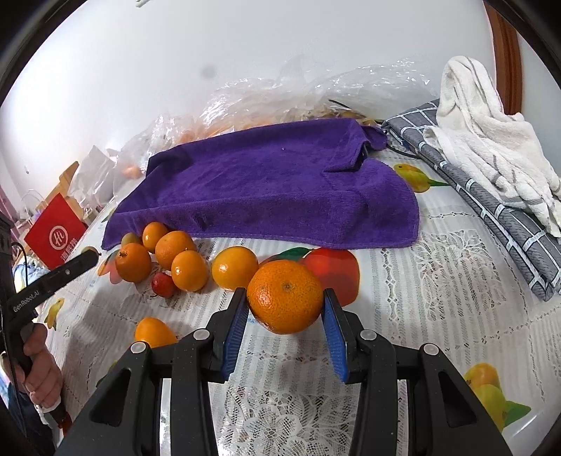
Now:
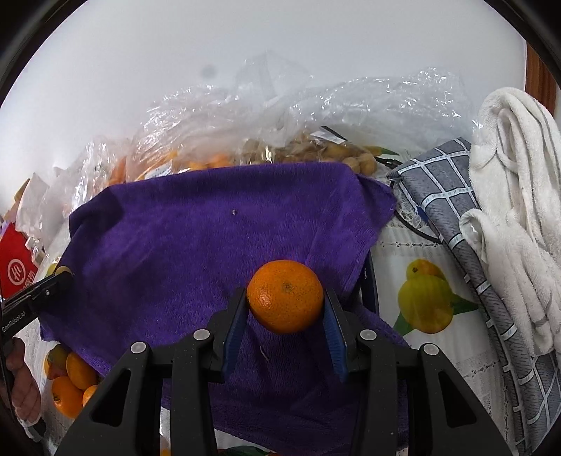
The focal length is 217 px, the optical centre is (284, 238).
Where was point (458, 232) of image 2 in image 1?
[423, 141]
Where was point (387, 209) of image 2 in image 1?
[381, 142]
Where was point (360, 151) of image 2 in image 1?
[363, 116]
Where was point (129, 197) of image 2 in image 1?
[200, 149]
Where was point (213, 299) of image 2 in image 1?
[274, 180]
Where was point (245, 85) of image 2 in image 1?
[286, 77]
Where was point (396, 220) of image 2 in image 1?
[388, 149]
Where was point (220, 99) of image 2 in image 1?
[269, 86]
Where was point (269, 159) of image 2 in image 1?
[306, 119]
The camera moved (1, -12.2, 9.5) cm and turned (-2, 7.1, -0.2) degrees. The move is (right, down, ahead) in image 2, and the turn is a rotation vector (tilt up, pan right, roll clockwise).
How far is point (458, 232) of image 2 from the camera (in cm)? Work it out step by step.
In image 1: (423, 141)
Lens distortion: too large to triangulate
Depth ≈ 12.7 cm
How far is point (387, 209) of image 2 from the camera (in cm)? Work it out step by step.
In image 1: (381, 142)
Lens distortion: too large to triangulate
Depth ≈ 18.7 cm
